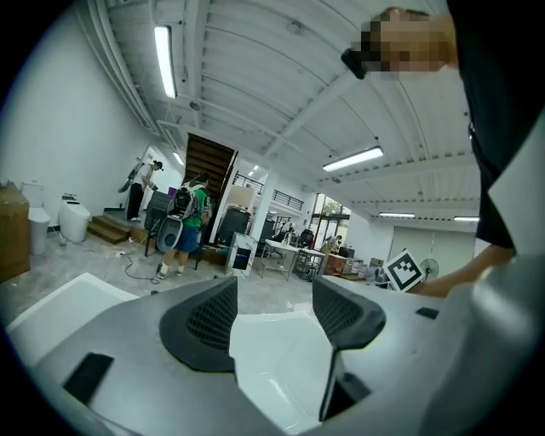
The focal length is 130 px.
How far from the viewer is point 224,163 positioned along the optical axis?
3.406 metres

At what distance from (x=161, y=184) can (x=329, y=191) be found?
6113 mm

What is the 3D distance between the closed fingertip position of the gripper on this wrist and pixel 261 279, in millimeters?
2793

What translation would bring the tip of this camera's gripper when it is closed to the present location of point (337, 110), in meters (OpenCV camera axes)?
(0.847, -1.537, 1.273)

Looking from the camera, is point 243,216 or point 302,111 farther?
point 243,216

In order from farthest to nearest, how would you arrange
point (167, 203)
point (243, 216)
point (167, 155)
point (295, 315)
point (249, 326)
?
point (167, 155) → point (243, 216) → point (167, 203) → point (295, 315) → point (249, 326)

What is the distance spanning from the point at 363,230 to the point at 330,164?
15.114 feet

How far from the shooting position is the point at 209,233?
9.214 ft

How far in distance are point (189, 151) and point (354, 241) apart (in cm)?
727.6

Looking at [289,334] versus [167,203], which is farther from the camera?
[167,203]

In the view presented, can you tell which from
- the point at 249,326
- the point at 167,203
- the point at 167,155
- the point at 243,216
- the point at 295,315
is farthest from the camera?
the point at 167,155

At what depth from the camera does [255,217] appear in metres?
2.962

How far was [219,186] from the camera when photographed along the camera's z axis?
4014 millimetres

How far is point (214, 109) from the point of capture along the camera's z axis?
1881 mm

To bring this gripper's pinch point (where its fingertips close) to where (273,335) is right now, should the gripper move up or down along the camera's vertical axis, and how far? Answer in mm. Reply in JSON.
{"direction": "down", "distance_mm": 621}

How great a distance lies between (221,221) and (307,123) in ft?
9.040

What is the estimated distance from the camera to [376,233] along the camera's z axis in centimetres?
487.1

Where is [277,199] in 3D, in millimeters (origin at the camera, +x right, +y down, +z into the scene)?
(44, -655, 4857)

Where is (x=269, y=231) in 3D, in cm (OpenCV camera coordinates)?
(-17.5, 38.6, 342.6)

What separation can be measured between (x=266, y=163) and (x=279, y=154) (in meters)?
0.412

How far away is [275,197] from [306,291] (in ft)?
11.096

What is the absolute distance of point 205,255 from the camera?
2.467m

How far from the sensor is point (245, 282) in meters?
2.238

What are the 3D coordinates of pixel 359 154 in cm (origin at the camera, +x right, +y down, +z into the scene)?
(130.8, -97.6, 169.2)

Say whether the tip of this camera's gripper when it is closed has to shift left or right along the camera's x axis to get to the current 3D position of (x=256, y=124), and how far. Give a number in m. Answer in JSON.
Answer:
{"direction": "left", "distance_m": 0.326}

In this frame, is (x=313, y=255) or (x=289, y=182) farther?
(x=289, y=182)

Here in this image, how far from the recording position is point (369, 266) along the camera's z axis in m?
4.781
